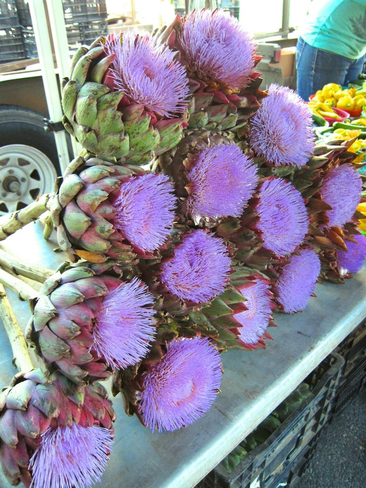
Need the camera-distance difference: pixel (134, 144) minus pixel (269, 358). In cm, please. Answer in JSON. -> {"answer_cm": -13.3}
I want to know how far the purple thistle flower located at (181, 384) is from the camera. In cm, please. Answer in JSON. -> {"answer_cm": 59.0}
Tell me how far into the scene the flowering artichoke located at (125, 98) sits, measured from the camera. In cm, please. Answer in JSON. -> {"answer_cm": 55.5}
